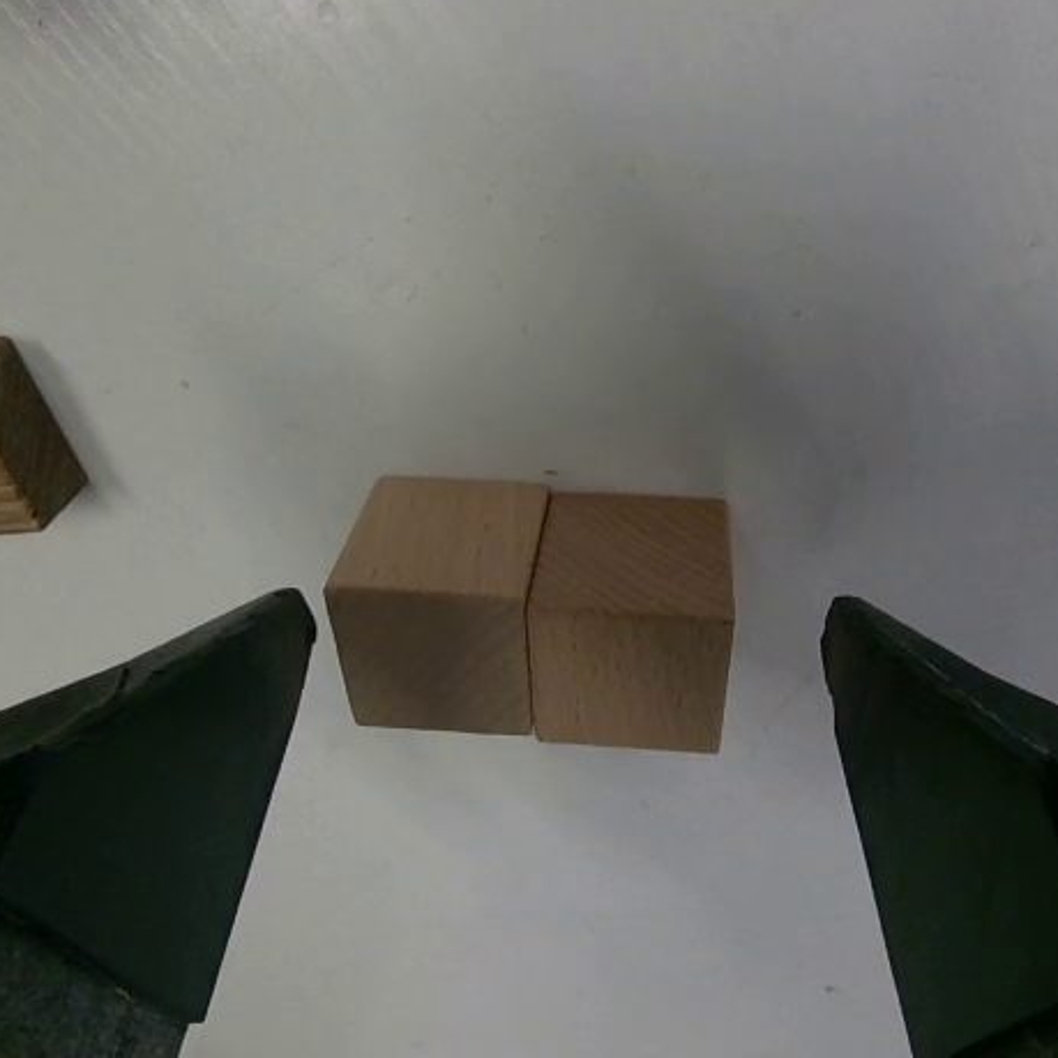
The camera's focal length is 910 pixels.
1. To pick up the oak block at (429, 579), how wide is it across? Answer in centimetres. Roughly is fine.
3
